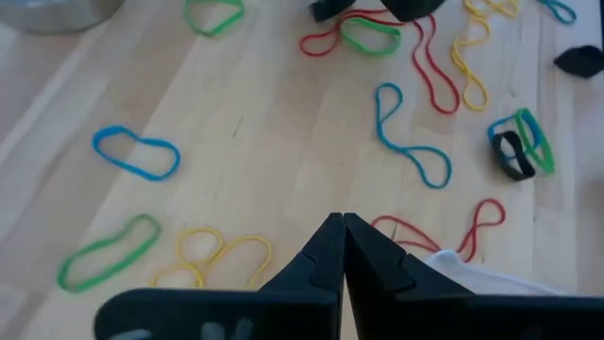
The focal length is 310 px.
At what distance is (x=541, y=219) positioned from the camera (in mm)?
301

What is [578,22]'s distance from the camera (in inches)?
16.21

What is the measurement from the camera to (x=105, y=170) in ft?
0.818

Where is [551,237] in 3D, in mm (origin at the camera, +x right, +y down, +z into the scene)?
(243, 63, 297)

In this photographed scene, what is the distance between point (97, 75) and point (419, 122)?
0.312m

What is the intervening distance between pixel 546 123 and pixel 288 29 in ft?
1.015

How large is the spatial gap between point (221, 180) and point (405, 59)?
0.240 m

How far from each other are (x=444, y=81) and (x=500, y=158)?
0.102 m

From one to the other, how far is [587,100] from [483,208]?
22.0 cm

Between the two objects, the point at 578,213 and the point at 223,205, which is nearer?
the point at 223,205

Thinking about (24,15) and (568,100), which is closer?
(24,15)

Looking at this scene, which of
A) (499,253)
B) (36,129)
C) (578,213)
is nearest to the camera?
(36,129)

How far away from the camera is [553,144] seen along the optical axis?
335 mm

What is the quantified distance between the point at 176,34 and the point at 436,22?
0.299 meters

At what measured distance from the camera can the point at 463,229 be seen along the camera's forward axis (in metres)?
0.284

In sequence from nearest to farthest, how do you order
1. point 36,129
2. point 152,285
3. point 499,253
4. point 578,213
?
point 152,285
point 36,129
point 499,253
point 578,213

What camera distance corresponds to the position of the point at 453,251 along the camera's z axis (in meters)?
0.273

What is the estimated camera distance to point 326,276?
62mm

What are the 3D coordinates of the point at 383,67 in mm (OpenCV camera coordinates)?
(86, -115, 331)

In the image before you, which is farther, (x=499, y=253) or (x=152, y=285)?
(x=499, y=253)

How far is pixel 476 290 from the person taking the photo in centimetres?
26.6

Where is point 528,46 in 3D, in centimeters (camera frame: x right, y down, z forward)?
(28.0, -15.9, 37.9)

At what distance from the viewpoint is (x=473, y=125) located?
0.326m
